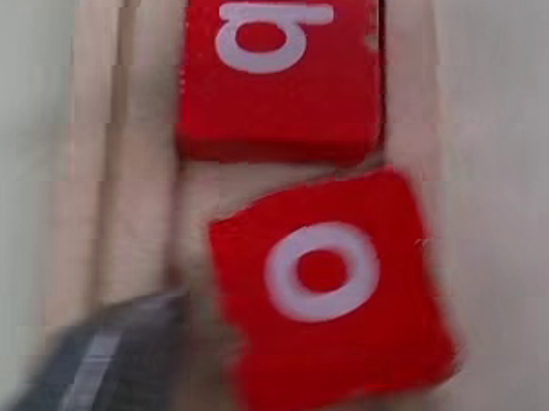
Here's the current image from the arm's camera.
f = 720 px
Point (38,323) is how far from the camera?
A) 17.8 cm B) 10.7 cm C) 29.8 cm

B

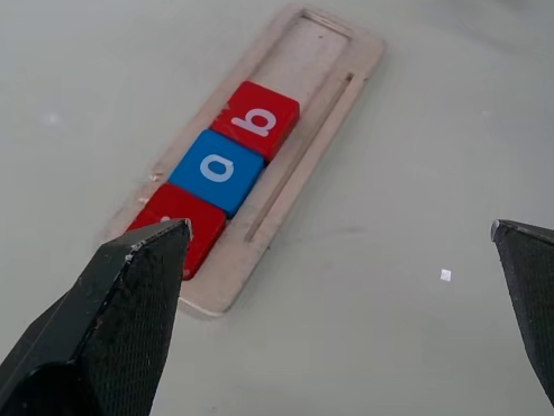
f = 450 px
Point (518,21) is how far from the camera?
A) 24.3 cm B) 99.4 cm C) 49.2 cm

A

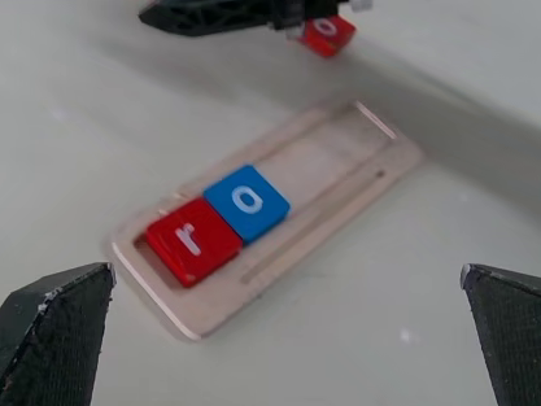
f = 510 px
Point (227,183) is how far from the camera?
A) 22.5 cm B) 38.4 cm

A

